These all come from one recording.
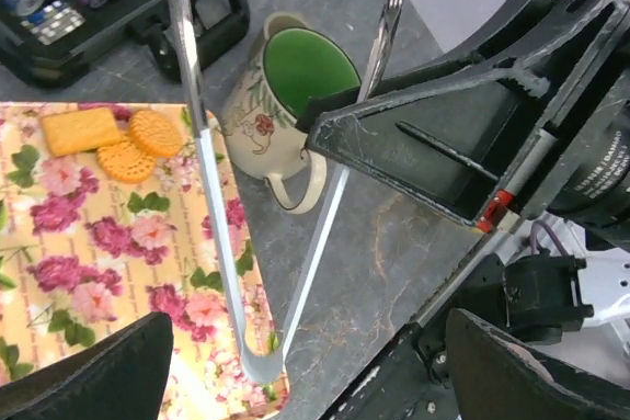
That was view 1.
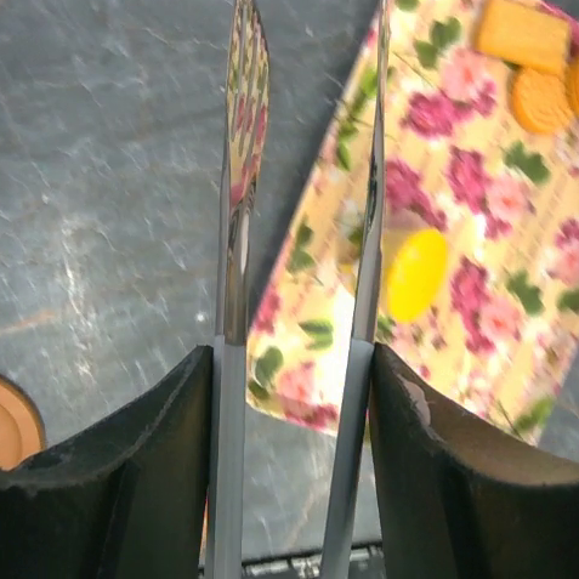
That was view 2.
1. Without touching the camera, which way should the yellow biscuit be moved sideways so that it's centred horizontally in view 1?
Right
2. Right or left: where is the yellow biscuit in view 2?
Right
